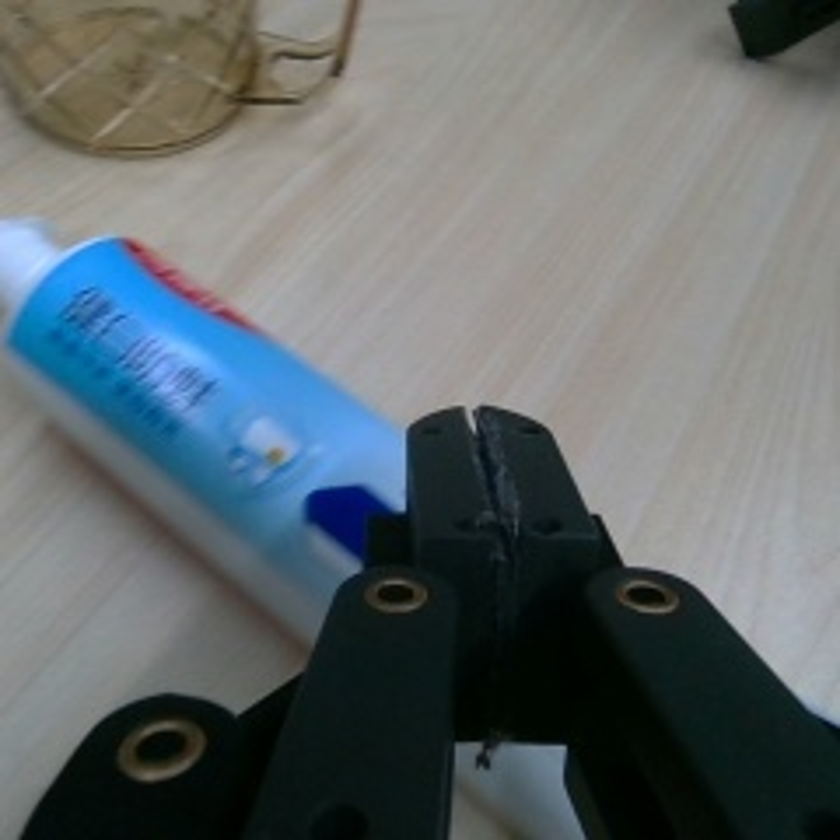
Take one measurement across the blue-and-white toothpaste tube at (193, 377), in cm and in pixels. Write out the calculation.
True size ≈ 3.8 cm
Opposite edges: (112, 474), (243, 319)
Size in pixels = √((243 − 112)² + (474 − 319)²) = 203 px
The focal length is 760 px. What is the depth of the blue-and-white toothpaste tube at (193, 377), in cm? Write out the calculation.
Distance = focal length × true size ÷ size in pixels = 760 × 3.8 ÷ 203 = 14.2 cm
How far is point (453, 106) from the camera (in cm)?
23.9
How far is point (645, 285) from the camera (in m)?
0.209
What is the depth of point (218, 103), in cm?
20.7
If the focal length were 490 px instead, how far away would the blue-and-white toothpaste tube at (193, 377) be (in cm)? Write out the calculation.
Distance = focal length × true size ÷ size in pixels = 490 × 3.8 ÷ 203 = 9.2 cm
